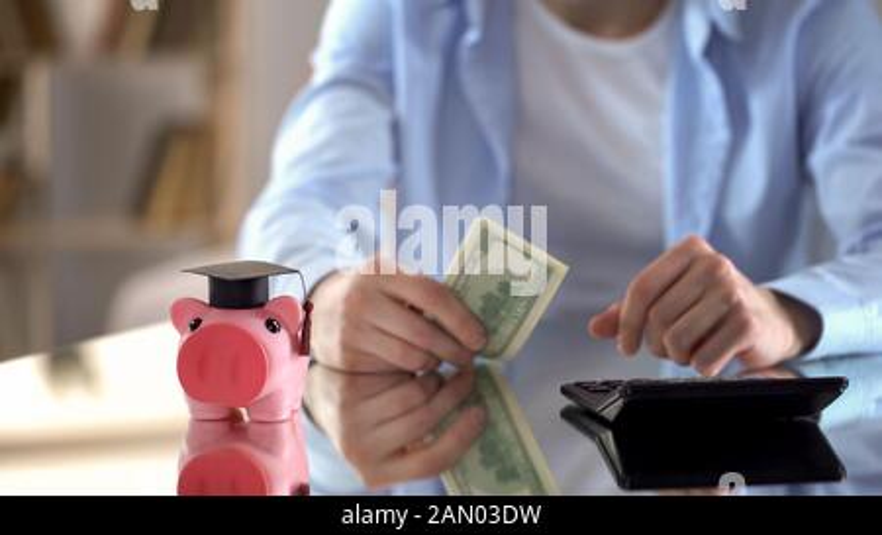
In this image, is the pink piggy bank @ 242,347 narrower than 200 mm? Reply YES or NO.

YES

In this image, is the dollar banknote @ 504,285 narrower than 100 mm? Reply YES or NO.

YES

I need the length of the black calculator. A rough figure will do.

170 mm

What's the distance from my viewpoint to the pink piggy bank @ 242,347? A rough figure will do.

1180 mm

